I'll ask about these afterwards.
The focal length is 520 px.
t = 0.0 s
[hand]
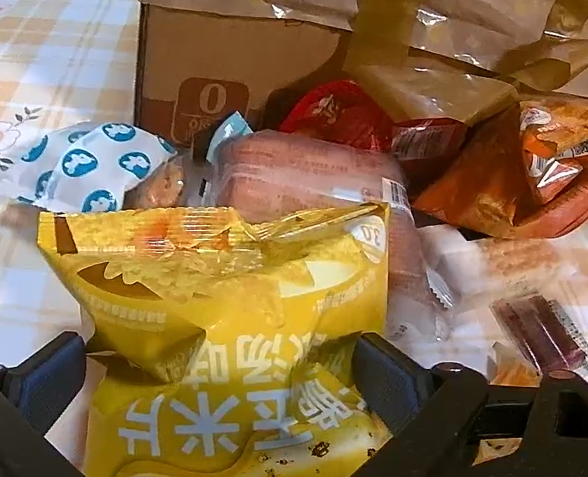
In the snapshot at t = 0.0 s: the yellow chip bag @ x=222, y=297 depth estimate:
0.12 m
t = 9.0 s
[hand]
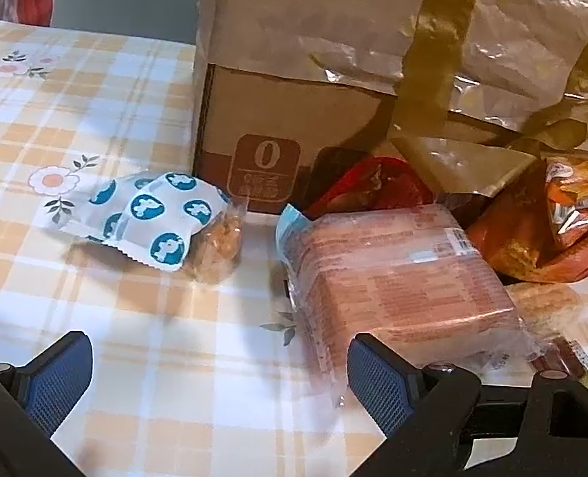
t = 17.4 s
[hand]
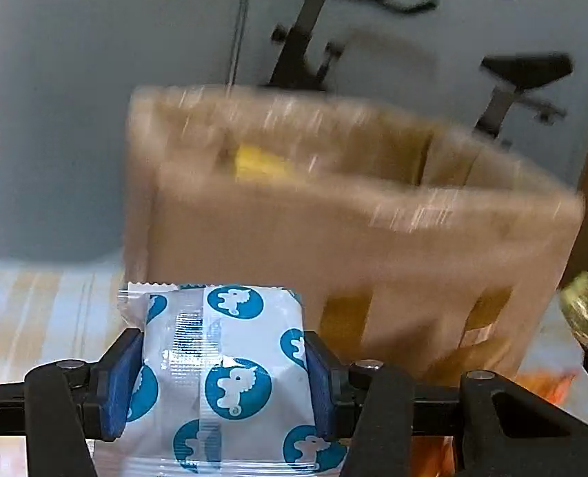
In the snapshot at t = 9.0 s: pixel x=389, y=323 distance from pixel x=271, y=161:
0.12 m
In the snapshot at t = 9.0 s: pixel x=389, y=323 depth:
0.20 m
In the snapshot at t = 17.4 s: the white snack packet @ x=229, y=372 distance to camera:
0.12 m
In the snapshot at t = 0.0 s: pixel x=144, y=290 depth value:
0.12 m
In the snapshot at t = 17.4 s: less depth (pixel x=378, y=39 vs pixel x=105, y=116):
pixel x=105, y=116
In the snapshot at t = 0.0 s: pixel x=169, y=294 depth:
0.12 m
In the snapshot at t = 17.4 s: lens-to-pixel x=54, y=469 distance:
0.06 m
